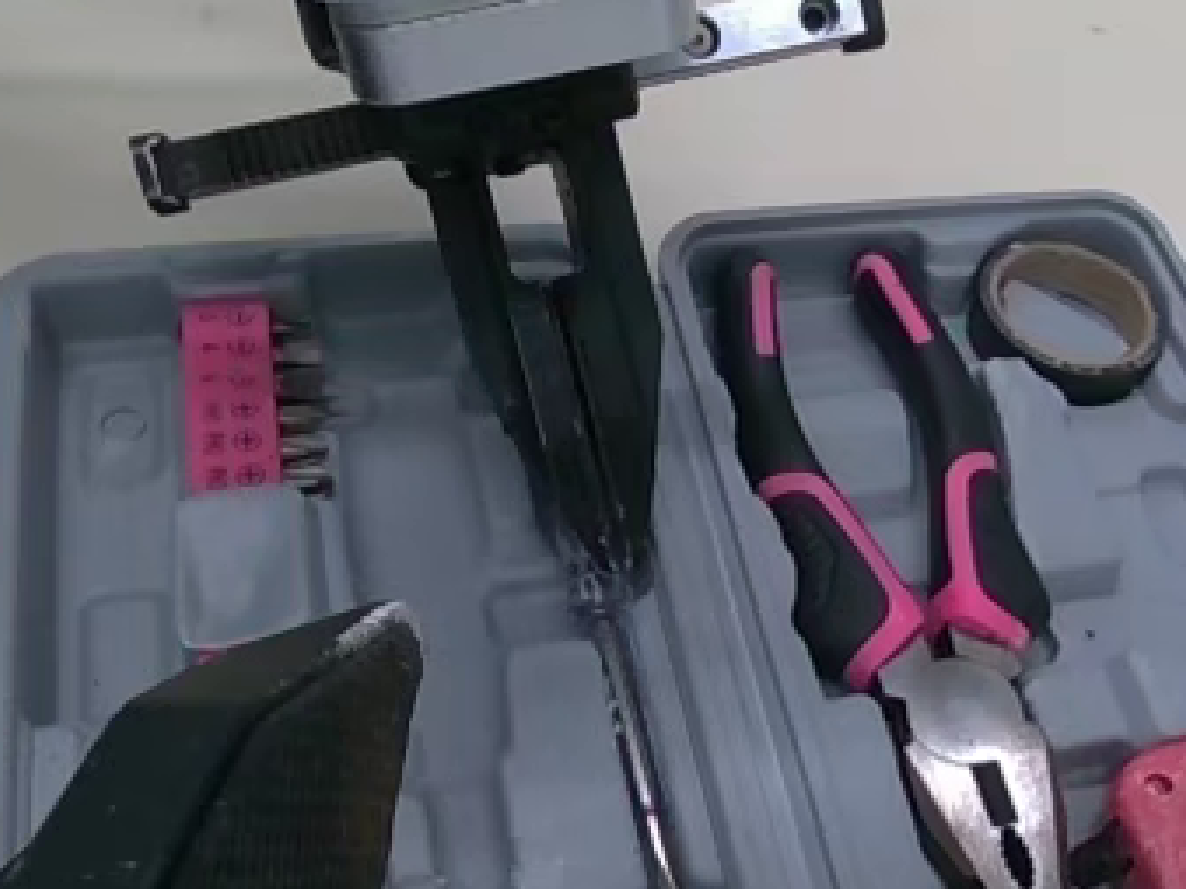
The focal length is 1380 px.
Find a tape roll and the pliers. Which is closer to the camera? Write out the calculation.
Tape roll: at (1079, 274), depth ≈ 31.4 cm
Pliers: at (939, 659), depth ≈ 24.7 cm
Comparison: 24.7 < 31.4
Closer: pliers
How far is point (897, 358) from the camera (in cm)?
29.0
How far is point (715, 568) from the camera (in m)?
0.248
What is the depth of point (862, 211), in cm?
30.0
